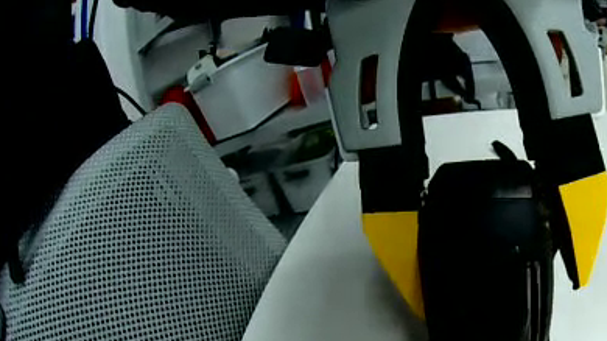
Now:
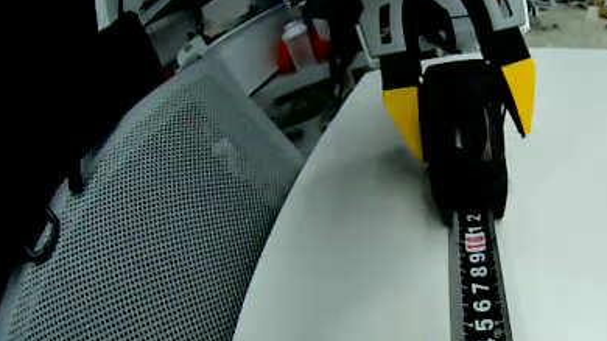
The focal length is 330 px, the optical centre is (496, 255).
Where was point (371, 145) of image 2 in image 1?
[363, 240]
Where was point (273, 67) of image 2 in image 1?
[284, 98]
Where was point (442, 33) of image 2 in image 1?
[461, 79]
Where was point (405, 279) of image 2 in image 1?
out of view
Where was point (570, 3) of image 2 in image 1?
hidden
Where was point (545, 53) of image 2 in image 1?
hidden
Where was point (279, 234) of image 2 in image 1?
out of view
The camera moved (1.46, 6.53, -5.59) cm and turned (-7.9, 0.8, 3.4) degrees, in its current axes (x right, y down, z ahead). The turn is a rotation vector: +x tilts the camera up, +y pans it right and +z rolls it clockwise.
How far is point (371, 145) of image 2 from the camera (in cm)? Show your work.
Same point in image 1: (363, 240)
Lens distortion: too large to triangulate
Estimated depth ≈ 27.7 cm
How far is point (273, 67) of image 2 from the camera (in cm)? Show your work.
Same point in image 1: (284, 98)
Lens distortion: too large to triangulate
Estimated depth ≈ 88.7 cm
